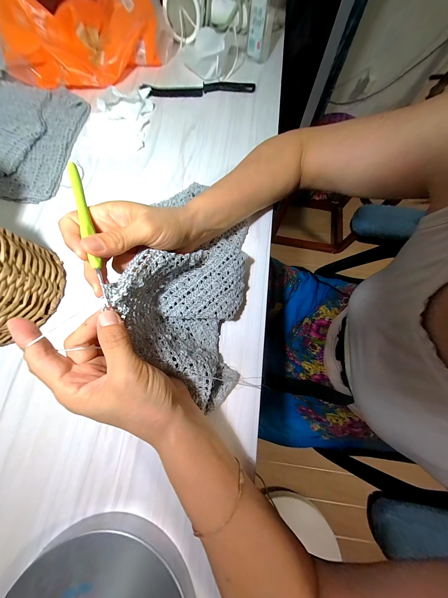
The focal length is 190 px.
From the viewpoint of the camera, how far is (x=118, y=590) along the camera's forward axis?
0.166 meters

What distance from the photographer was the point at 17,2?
0.317 m

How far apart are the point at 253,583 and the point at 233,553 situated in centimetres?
2.7

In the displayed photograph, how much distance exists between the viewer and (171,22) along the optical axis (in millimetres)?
410

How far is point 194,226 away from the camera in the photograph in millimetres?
196

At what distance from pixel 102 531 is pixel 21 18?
74.5cm

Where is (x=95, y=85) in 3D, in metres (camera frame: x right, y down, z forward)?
(-0.247, -0.412, 0.366)

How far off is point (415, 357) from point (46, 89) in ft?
2.434

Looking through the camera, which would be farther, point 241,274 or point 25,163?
point 25,163

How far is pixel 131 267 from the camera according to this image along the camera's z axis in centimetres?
16.9

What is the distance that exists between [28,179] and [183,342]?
37.9 centimetres

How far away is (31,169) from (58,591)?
0.525 metres

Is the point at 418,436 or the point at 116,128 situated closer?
the point at 418,436

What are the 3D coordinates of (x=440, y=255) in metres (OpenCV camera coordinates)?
(0.211, -0.043, 0.185)

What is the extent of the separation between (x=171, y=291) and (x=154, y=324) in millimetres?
41

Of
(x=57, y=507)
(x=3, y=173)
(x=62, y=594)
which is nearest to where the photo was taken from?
(x=62, y=594)

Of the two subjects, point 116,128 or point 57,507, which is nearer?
point 57,507

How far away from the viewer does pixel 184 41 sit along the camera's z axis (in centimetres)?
43.1

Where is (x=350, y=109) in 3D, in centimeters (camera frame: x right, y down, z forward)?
(77.0, -114.9, 115.4)

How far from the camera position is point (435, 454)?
6.80 inches

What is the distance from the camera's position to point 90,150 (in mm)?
333

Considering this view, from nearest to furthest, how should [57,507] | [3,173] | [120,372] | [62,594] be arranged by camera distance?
1. [120,372]
2. [62,594]
3. [57,507]
4. [3,173]

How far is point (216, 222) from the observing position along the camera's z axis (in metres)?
0.220
